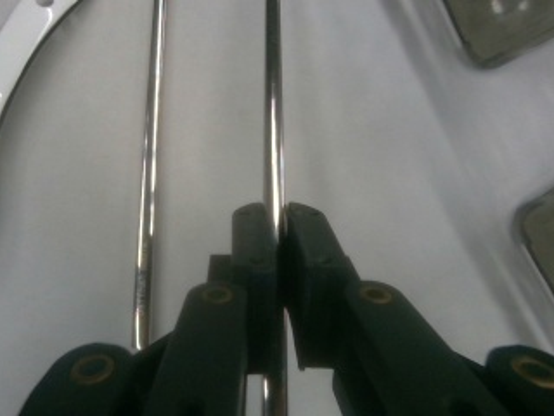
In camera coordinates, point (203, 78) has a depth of 0.15 metres.
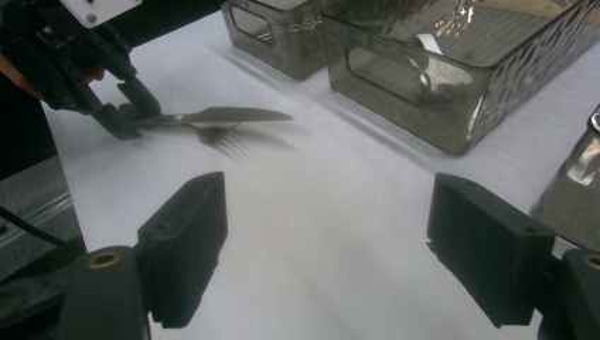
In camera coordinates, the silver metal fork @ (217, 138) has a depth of 0.29 metres.
